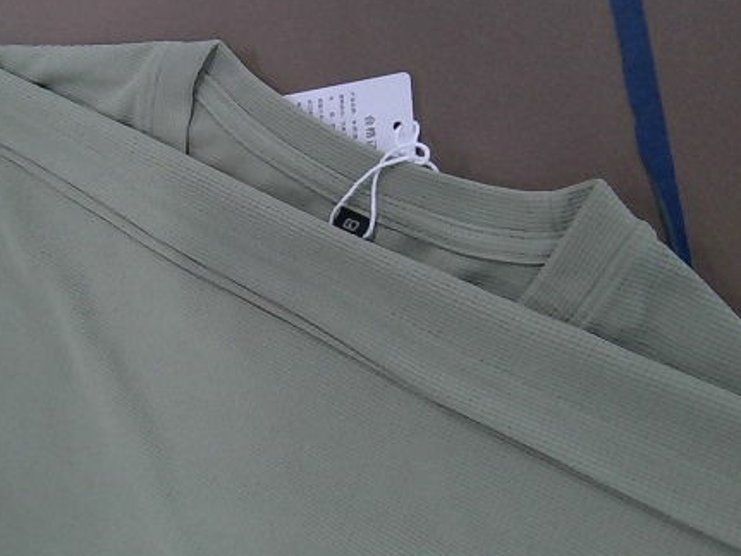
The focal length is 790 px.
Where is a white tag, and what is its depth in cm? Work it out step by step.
Pixel: (363, 111)
Endpoints: (347, 82), (358, 140)
Span in pixels = √((358 - 347)² + (140 - 82)²) = 59 px
True span ≈ 2.3 cm
Depth = focal length · true span / span in pixels = 790 · 2.3 / 59 = 30.8 cm
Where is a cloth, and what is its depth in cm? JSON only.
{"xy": [153, 438], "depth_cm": 36.2}
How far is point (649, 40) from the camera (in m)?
0.269
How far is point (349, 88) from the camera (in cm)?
31.5
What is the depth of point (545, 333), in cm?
28.7
